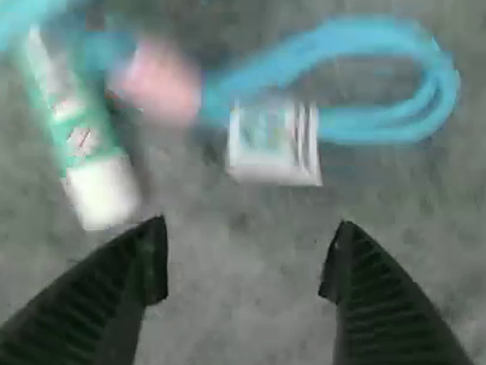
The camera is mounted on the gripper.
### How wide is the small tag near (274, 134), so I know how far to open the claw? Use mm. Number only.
32

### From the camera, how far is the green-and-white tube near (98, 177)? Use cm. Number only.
17.5

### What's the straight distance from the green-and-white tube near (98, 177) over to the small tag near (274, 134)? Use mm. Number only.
63

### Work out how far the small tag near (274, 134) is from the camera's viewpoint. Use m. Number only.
0.192

